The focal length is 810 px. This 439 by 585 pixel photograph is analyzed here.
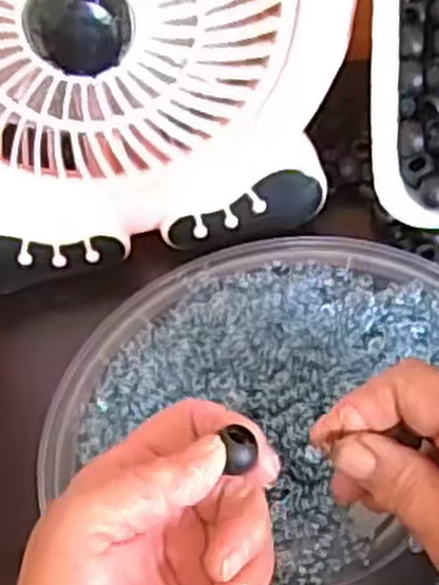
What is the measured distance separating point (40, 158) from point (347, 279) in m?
0.162

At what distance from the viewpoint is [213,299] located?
415 mm

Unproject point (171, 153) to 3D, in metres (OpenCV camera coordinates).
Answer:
(-0.023, -0.067, 0.437)

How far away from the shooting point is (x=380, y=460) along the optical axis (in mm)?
277

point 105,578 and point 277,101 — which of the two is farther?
point 277,101

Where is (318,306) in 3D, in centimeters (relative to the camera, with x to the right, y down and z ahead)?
(4.9, 0.7, 40.7)

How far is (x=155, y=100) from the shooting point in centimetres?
40.3

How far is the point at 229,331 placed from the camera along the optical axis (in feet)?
1.289

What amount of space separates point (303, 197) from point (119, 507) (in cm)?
23.5

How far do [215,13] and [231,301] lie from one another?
12.5 centimetres

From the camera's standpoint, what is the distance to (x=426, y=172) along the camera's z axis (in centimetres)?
43.4

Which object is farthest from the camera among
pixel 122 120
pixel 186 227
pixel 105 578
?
pixel 186 227

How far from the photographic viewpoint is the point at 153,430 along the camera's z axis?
299mm

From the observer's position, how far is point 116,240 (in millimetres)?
452

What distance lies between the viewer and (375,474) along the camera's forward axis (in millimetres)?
277

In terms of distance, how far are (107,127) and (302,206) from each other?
0.360ft

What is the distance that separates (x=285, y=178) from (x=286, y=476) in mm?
162

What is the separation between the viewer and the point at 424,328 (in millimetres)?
398

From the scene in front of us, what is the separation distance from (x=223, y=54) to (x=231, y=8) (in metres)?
0.021

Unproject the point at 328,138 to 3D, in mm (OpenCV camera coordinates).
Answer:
(65, -87, 498)

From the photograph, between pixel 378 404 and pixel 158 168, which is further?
pixel 158 168

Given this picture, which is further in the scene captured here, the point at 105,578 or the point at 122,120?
the point at 122,120

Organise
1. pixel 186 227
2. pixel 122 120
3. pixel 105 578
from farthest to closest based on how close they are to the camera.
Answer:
pixel 186 227 → pixel 122 120 → pixel 105 578
